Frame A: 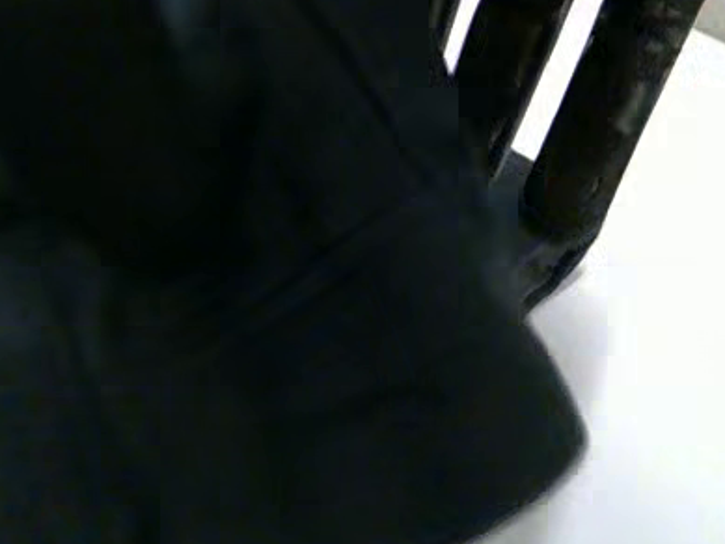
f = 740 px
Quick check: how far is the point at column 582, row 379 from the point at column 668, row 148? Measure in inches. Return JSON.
{"estimate_in": 7.1}
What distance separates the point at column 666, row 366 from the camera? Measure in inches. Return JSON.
{"estimate_in": 8.6}
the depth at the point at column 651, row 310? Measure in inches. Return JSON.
{"estimate_in": 9.4}
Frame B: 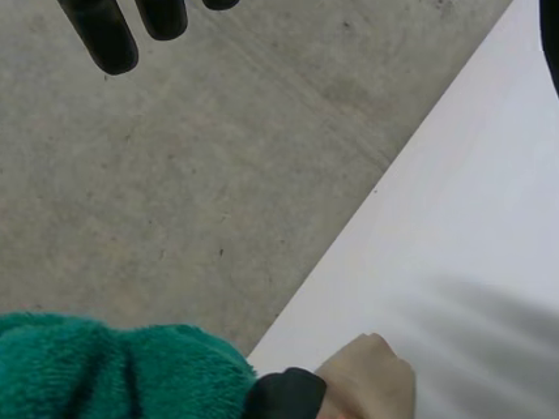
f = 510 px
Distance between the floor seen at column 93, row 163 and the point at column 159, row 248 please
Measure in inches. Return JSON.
{"estimate_in": 4.6}
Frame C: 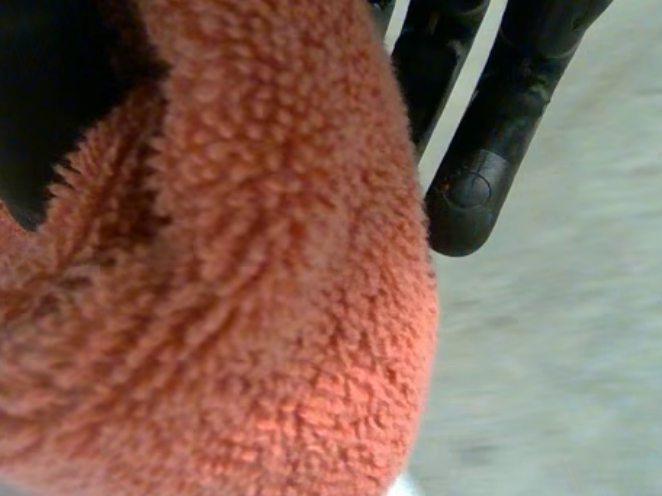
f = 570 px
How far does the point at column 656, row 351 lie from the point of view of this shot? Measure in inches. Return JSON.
{"estimate_in": 20.2}
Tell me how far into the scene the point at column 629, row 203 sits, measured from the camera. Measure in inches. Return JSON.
{"estimate_in": 21.3}
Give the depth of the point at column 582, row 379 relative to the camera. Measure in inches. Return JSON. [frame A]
{"estimate_in": 8.0}
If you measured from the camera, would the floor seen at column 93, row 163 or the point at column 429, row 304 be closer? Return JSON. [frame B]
{"estimate": "point at column 429, row 304"}
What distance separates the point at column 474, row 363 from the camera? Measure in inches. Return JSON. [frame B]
{"estimate_in": 10.8}
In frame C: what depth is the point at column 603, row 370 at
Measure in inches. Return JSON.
{"estimate_in": 20.6}
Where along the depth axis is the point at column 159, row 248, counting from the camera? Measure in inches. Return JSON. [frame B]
{"estimate_in": 23.1}
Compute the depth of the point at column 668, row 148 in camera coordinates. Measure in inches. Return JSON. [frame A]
{"estimate_in": 13.4}
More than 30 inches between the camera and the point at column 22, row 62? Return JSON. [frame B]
{"estimate": false}
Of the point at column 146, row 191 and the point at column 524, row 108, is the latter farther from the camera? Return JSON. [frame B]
{"estimate": false}
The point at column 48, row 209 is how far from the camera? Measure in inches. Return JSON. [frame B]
{"estimate_in": 22.1}
